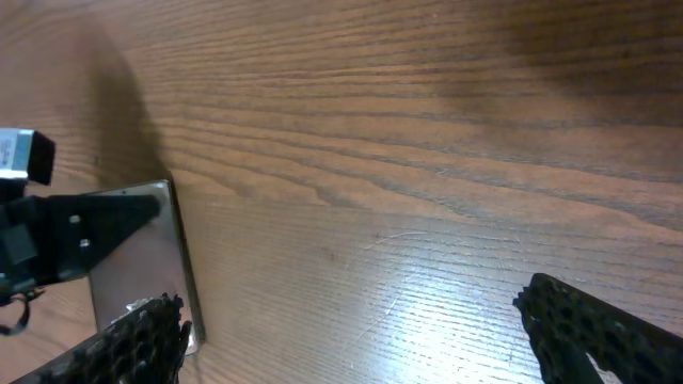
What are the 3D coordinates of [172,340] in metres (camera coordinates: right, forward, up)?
(-0.046, 0.095, -0.041)

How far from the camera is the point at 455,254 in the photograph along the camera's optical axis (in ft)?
0.665

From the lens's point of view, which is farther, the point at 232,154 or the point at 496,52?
the point at 232,154

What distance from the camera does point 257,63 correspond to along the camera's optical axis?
269 mm

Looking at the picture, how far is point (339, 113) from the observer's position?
23.6 centimetres

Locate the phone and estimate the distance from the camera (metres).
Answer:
(134, 261), 0.321 metres

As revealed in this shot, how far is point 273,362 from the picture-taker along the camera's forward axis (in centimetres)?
27.8

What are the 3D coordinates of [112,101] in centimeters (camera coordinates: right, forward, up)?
(-24.6, 37.4, 9.6)

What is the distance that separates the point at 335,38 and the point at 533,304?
204 mm

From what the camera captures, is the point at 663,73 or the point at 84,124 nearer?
the point at 663,73

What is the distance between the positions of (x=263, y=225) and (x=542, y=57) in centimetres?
21.5

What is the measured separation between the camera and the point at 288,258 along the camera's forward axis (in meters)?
0.265

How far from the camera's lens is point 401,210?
8.56 inches

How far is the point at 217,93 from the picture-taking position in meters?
0.294

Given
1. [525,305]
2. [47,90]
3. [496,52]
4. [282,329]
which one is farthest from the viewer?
[47,90]

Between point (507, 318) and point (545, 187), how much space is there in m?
0.075

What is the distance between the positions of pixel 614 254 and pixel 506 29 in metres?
0.126

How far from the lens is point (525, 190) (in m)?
0.183
